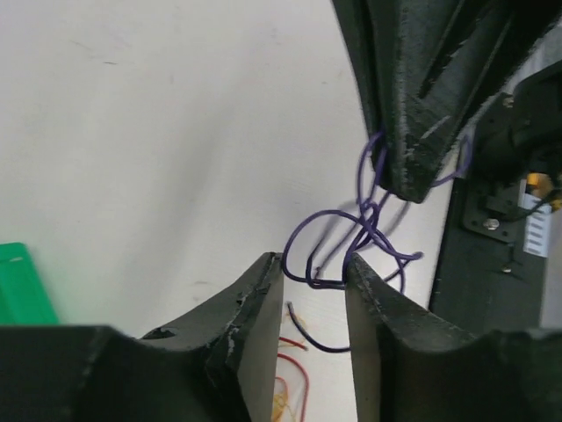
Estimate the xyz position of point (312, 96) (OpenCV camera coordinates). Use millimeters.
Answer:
(37, -135, 448)

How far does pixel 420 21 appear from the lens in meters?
0.103

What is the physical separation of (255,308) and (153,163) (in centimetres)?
34.5

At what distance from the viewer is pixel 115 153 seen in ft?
1.351

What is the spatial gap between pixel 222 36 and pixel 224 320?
0.442m

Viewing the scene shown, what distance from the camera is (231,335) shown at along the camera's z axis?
3.00 inches

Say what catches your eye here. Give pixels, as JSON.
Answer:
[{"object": "thin wire", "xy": [362, 221]}]

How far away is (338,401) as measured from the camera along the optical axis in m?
0.368

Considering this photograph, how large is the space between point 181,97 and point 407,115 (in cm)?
36.6

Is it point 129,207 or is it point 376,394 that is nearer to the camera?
point 376,394

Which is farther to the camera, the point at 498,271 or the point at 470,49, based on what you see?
the point at 498,271

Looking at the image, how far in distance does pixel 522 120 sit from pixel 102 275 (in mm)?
439

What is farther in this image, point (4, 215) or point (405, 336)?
point (4, 215)

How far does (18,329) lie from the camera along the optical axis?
0.036 m

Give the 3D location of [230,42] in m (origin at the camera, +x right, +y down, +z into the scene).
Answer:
(-0.058, -0.198, 0.456)

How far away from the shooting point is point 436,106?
0.380ft

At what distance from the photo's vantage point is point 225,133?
42.8 centimetres

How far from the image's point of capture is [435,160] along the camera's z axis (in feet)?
0.404
